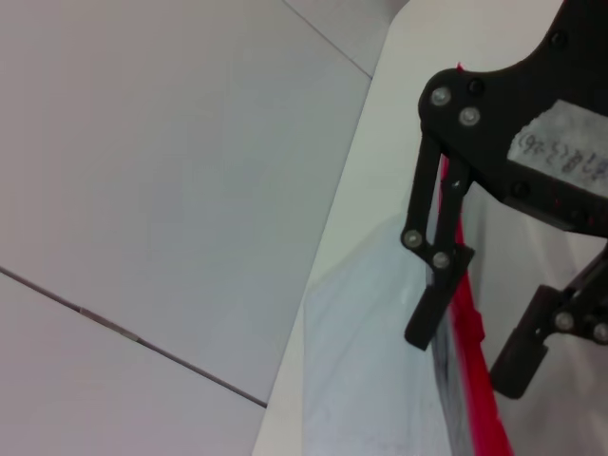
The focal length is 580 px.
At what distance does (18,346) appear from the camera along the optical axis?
14.38 inches

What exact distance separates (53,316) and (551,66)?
34.4 centimetres

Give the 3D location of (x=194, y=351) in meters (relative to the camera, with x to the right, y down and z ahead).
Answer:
(-0.078, 0.091, 0.440)

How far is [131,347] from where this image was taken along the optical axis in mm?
411

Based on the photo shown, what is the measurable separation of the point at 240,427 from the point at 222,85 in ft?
0.994

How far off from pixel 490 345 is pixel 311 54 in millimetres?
432

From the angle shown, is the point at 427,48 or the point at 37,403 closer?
the point at 37,403

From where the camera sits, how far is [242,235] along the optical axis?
0.503 m

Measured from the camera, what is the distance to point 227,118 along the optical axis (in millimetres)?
533

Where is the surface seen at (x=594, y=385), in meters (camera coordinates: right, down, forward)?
(0.126, 0.066, 0.249)

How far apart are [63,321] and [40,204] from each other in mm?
82

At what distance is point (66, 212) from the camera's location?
1.341 feet

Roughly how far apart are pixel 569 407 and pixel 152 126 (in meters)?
0.363

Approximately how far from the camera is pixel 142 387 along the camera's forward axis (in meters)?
0.407

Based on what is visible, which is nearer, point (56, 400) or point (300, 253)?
point (56, 400)

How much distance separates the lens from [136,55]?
48.7 cm

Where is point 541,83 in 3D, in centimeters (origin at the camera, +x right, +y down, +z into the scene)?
(5.7, -3.5, 13.7)

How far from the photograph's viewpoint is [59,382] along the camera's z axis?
0.374m

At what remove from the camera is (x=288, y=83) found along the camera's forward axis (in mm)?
603

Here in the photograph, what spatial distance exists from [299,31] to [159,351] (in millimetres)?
394
